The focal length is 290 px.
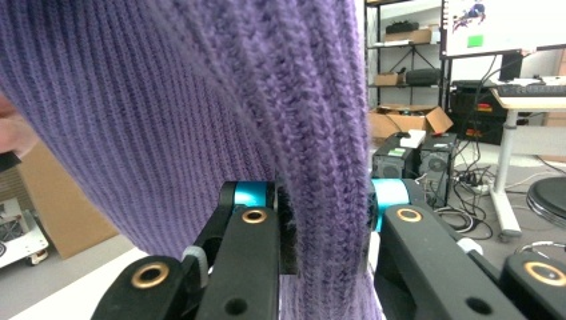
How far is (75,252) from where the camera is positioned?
1.520m

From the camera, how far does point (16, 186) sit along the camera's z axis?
5.409 feet

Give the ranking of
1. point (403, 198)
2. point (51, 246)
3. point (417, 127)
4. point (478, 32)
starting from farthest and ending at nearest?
point (417, 127), point (51, 246), point (478, 32), point (403, 198)

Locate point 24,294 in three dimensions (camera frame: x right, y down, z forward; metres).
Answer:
(-1.154, 0.602, 1.290)

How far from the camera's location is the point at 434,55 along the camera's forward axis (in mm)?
2750

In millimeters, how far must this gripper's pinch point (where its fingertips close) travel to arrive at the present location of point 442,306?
70

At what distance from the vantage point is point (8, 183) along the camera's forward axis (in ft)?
5.341

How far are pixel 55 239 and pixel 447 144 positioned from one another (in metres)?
2.098

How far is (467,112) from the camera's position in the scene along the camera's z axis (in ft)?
7.891

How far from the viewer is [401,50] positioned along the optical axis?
2930 millimetres

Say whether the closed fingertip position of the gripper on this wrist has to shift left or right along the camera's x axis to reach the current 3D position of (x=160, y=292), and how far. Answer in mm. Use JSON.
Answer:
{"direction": "left", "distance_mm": 30}

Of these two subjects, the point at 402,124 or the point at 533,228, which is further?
the point at 402,124

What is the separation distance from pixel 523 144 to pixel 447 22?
73.3 centimetres

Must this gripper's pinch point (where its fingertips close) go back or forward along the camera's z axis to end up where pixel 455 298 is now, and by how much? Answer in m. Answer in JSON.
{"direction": "back", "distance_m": 0.065}

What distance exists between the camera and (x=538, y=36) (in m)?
1.216

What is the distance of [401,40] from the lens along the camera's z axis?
8.926 ft

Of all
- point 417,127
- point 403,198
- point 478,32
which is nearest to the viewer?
point 403,198

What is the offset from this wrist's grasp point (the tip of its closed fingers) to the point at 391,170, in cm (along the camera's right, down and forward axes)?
(54.2, 4.7, 135.7)

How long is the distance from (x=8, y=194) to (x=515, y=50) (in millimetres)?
2701

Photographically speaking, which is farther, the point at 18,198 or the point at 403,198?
the point at 18,198

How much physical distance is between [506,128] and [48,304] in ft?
5.912

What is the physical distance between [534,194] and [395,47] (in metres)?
2.315

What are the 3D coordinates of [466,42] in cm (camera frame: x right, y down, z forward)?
(85.6, -54.8, 134.2)

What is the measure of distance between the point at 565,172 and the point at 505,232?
3.183 ft

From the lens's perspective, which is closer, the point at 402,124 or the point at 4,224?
the point at 4,224

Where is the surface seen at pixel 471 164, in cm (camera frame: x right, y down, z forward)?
(129.9, 3.7, 198.2)

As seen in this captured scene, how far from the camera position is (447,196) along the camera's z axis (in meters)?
1.566
